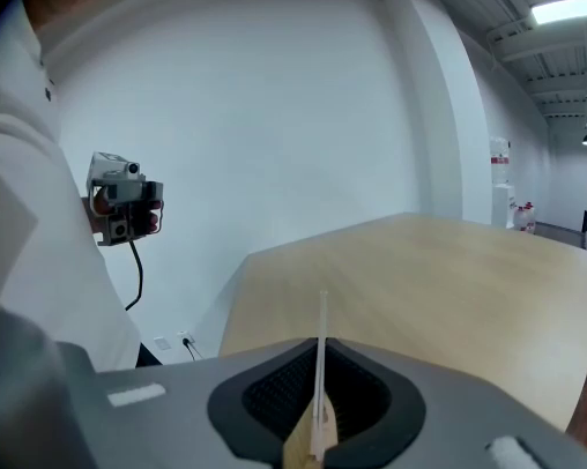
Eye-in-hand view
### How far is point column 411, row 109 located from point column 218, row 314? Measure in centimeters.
180 cm

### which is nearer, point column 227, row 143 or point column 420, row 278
point column 420, row 278

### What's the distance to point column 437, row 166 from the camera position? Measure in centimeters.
92 cm

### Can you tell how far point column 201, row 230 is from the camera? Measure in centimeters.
86 cm

